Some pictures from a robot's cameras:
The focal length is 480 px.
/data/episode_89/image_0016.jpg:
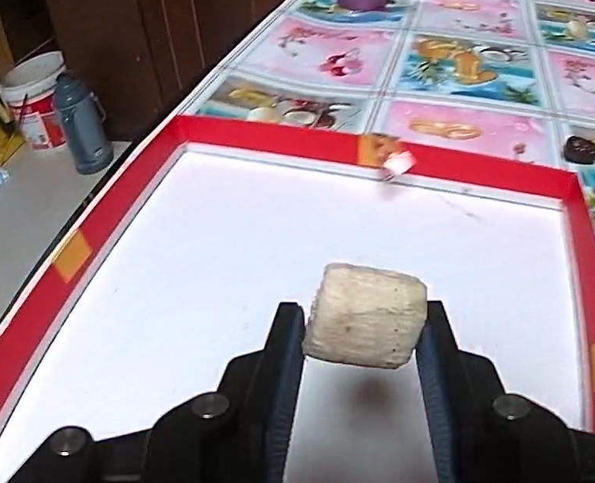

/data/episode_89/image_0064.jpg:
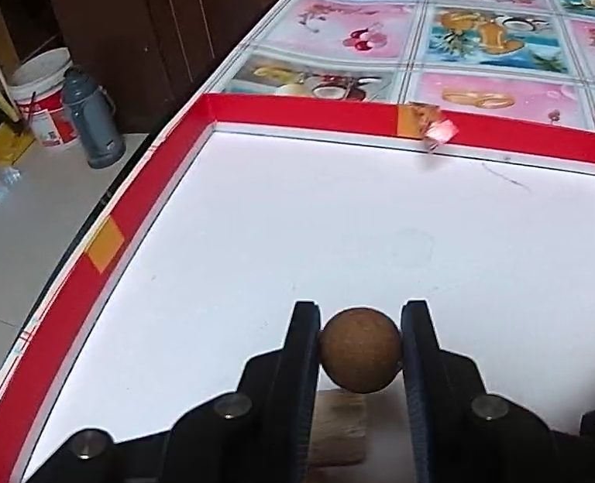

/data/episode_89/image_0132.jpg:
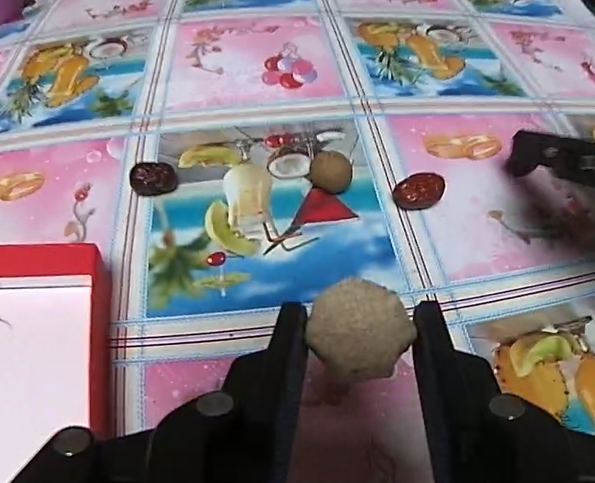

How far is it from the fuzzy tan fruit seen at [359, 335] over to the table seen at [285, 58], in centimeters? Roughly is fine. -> 27 cm.
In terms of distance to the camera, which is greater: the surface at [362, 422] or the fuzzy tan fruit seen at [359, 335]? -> The surface at [362, 422].
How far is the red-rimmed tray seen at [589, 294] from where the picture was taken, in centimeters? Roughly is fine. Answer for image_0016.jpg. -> 20 cm.
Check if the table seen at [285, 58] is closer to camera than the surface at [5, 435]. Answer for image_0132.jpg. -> No.
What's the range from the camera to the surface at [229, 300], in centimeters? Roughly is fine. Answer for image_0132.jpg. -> 22 cm.
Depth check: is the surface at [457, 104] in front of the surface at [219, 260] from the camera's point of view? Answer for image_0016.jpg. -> No.
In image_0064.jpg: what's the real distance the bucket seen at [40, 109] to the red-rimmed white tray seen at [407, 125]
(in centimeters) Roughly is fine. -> 175 cm.
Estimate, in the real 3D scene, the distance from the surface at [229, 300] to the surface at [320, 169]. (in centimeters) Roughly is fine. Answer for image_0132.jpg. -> 9 cm.
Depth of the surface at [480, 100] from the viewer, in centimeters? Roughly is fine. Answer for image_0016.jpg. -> 36 cm.
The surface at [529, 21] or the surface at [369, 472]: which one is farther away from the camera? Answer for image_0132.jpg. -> The surface at [529, 21].
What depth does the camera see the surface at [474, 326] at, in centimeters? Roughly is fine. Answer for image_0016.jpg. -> 21 cm.
